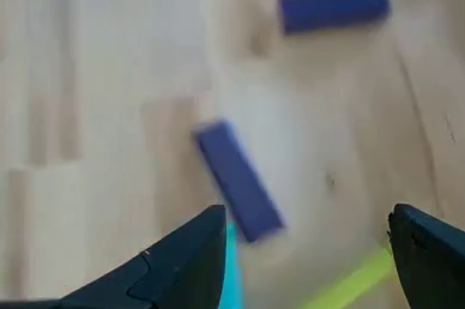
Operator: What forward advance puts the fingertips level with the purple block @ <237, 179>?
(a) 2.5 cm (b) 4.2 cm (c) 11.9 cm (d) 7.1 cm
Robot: c
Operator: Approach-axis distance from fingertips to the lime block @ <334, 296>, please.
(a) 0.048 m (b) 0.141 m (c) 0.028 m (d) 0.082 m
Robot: d
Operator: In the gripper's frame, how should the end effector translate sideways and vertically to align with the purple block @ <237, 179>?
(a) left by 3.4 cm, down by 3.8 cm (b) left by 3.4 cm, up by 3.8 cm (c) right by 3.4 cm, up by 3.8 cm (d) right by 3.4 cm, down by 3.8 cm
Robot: a
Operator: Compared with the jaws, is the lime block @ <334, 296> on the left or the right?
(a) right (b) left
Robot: a
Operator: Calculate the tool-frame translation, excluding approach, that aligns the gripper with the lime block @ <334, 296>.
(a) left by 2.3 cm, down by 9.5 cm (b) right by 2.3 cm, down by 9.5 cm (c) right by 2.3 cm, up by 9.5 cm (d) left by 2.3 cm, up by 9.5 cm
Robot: b
